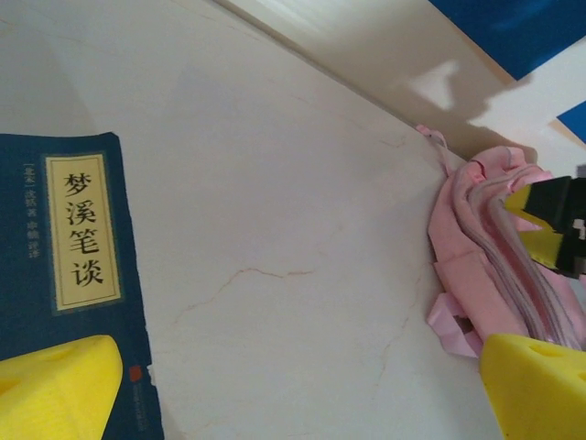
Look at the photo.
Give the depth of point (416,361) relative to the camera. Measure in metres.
About 0.346 metres.
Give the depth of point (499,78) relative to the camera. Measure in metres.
About 0.529 metres.
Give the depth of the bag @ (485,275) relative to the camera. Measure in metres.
About 0.380 metres.
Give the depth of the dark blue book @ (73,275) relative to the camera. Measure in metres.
About 0.200 metres.
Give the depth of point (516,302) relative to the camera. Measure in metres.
About 0.396 metres.
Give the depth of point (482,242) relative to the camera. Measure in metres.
About 0.409 metres.
